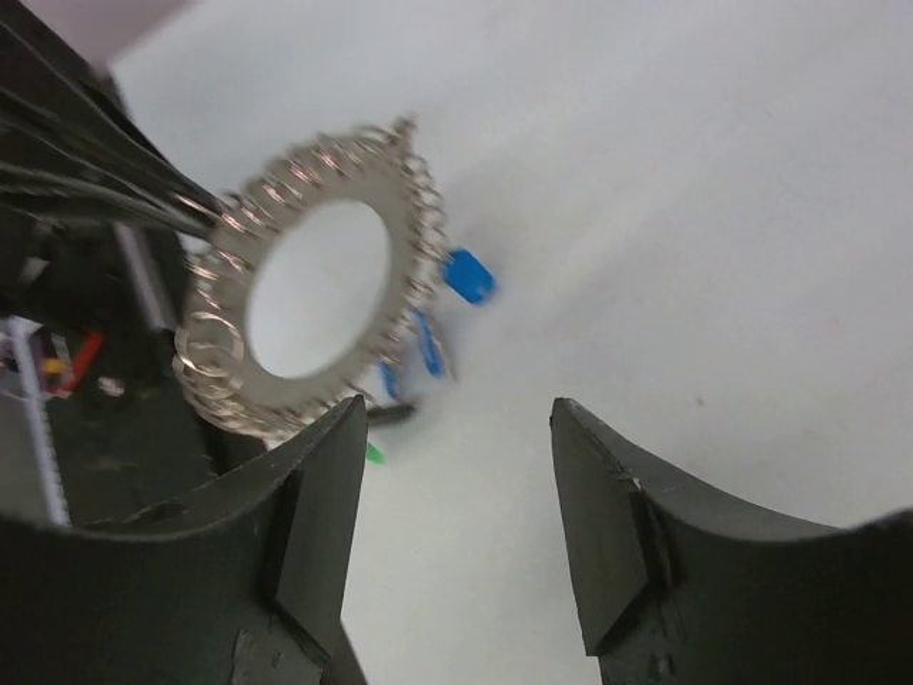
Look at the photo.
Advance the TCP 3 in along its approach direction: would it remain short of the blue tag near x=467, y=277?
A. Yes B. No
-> A
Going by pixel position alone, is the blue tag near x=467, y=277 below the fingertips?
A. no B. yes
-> A
